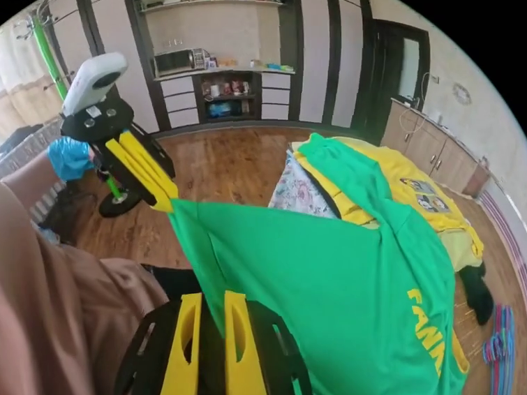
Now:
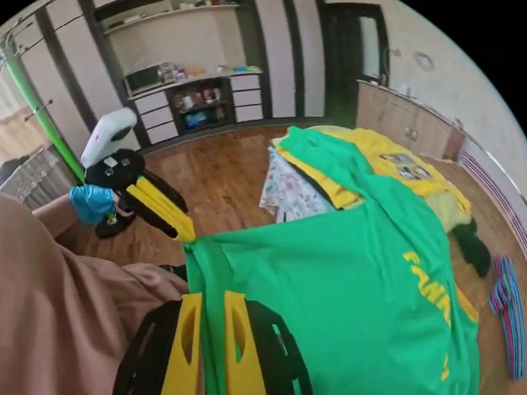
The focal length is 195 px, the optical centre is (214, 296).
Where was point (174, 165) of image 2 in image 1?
[189, 153]
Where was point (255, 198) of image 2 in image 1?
[265, 199]
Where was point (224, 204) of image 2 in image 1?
[232, 200]
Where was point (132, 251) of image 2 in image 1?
[132, 235]
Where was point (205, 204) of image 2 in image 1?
[213, 197]
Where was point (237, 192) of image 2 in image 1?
[248, 190]
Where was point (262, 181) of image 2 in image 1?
[275, 183]
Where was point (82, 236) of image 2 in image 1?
[84, 211]
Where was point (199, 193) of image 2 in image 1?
[209, 185]
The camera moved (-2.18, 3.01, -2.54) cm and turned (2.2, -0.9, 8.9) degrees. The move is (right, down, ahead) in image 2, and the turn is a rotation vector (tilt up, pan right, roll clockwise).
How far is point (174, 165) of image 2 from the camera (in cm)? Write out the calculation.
Same point in image 1: (189, 153)
Lens distortion: too large to triangulate
Depth by eye ≈ 185.9 cm
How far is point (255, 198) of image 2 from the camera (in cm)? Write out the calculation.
Same point in image 1: (265, 199)
Lens distortion: too large to triangulate
Depth by eye ≈ 133.8 cm
